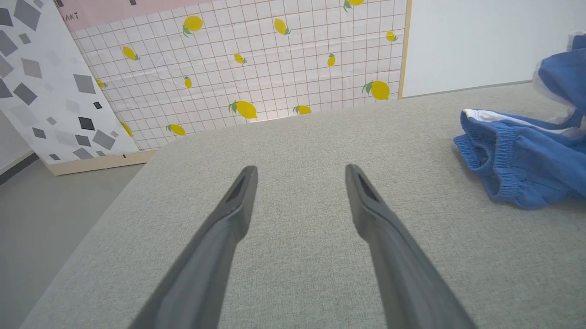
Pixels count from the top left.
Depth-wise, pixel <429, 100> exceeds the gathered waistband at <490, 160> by 227 mm.
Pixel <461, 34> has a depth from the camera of 1010 mm.
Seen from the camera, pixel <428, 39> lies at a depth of 1022 mm.
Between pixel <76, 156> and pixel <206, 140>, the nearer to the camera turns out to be pixel <206, 140>.
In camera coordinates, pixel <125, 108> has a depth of 957 mm.
